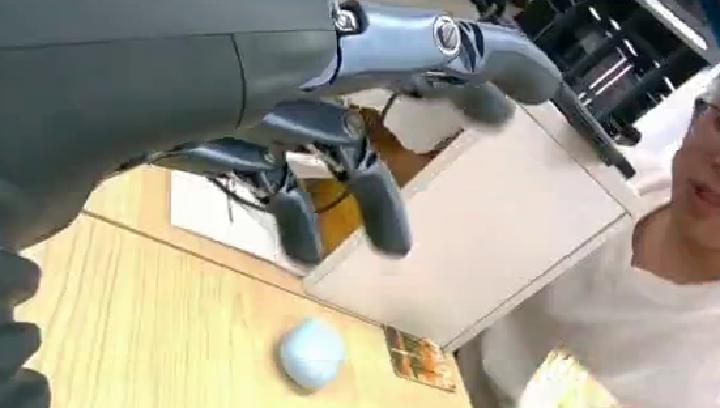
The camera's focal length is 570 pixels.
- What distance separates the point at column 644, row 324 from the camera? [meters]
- Close to 0.526 m.
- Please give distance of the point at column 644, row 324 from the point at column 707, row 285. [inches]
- Straight line: 2.7 in.
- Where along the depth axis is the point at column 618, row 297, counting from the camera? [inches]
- About 21.5 in from the camera.
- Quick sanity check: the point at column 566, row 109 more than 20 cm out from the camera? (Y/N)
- Y
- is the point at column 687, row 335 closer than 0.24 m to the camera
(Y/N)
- N
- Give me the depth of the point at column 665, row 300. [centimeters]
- The depth is 51.9 cm.
